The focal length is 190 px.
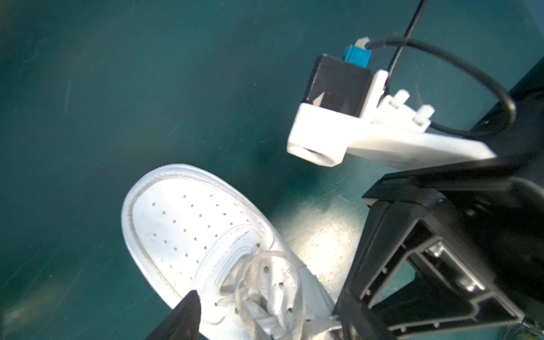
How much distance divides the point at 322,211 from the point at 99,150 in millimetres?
214

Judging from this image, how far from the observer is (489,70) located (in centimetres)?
28.7

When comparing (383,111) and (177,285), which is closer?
(383,111)

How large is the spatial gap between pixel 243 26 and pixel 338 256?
0.817ft

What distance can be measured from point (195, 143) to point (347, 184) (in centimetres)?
16.9

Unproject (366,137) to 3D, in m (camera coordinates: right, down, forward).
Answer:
(0.052, -0.021, 0.101)

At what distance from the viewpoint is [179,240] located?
13.3cm

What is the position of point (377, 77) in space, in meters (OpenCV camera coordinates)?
(0.054, -0.048, 0.095)

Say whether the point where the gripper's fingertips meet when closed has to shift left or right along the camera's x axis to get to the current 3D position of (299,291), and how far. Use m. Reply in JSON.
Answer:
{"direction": "right", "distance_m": 0.021}

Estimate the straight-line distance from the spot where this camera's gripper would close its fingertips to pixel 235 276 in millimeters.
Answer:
42

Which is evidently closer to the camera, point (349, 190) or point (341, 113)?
point (341, 113)

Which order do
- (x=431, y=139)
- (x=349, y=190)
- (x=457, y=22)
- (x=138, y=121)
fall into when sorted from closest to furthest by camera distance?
(x=431, y=139)
(x=138, y=121)
(x=349, y=190)
(x=457, y=22)

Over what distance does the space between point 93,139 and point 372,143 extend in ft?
0.686

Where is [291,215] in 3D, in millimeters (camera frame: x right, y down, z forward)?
(23, 35, 202)

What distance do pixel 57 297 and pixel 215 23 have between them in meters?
0.258

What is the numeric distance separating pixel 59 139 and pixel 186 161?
9.5 centimetres

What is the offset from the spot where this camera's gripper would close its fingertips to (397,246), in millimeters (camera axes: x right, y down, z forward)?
(65, -20, 2)

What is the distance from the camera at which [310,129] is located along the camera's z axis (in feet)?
0.331

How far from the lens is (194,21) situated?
0.583 feet

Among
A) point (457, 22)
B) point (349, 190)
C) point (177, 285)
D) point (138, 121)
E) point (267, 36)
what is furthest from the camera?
point (457, 22)

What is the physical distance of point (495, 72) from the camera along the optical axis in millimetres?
291

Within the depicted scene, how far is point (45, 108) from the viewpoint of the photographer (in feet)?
0.490

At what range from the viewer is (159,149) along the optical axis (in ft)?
0.557

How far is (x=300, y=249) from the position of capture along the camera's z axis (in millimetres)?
205

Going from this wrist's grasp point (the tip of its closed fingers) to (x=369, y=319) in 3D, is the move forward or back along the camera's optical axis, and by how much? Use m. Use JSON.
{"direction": "back", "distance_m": 0.024}

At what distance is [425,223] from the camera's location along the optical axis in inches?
3.56

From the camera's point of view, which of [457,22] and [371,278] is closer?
[371,278]
